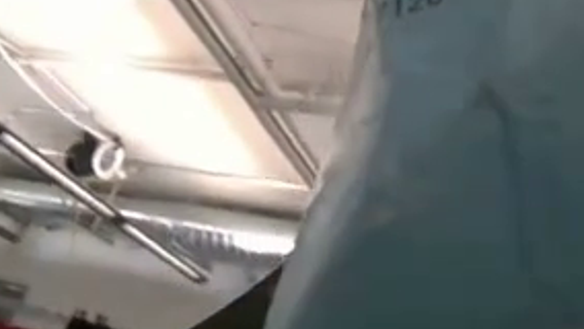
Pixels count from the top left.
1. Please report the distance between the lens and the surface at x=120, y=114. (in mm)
5112 millimetres
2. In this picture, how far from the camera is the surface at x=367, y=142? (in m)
0.06 metres
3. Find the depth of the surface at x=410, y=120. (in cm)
6 centimetres
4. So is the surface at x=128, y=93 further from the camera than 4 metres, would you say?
yes
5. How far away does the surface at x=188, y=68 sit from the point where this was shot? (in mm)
4201 millimetres
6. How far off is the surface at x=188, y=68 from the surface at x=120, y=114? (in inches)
44 inches
